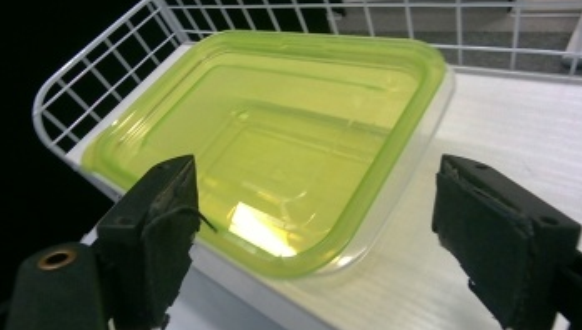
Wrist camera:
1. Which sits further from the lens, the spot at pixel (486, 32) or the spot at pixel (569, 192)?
the spot at pixel (486, 32)
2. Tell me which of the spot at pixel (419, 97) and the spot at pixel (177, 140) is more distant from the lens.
the spot at pixel (177, 140)
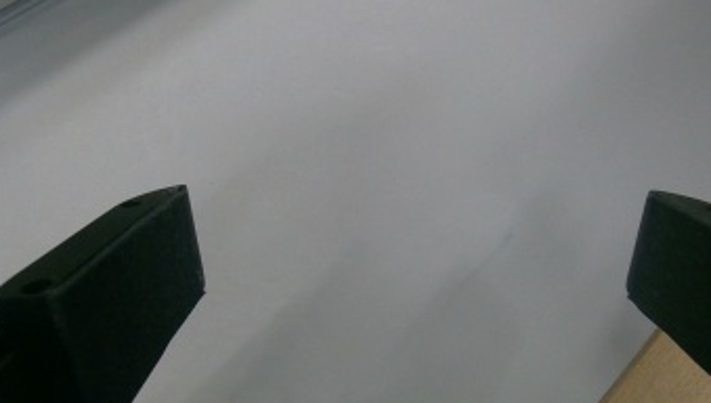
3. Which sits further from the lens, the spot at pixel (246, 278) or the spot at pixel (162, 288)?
the spot at pixel (246, 278)
